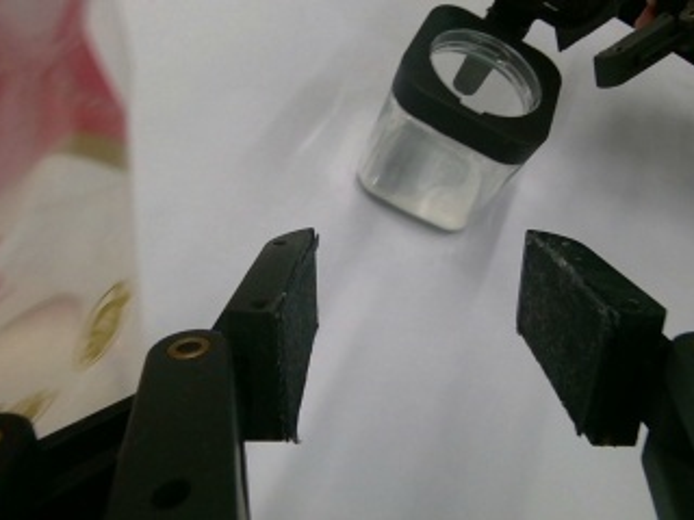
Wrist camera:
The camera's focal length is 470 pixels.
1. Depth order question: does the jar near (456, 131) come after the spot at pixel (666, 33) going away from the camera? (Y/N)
N
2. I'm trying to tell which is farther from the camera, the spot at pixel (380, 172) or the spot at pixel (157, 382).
spot at pixel (380, 172)
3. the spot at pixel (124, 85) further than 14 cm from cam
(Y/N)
Y
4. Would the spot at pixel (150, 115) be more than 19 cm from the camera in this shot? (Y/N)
Y
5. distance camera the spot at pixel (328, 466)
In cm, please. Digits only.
19.7
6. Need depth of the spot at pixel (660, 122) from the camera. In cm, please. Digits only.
37.0
